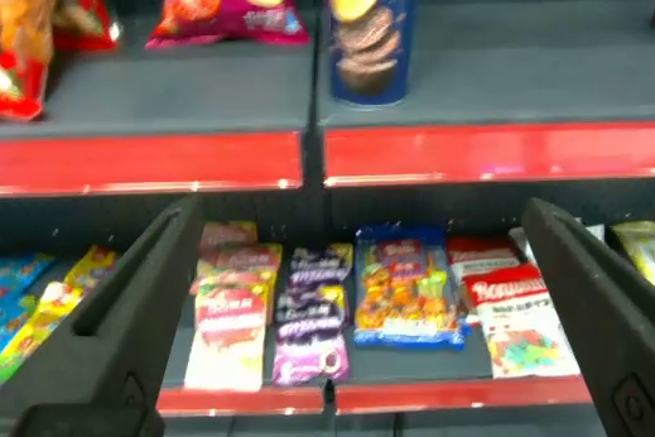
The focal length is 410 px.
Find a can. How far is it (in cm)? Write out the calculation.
Location: (370, 30)
Endpoints: (328, 50), (410, 50)
Size in pixels = 410 - 328 = 82 px
Real size: about 5.9 cm
Distance from the camera = focal length * real size / size in pixels = 410 * 5.9 / 82 = 29.5 cm
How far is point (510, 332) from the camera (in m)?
0.601
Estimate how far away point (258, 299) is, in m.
0.629
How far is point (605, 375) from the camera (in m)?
0.089
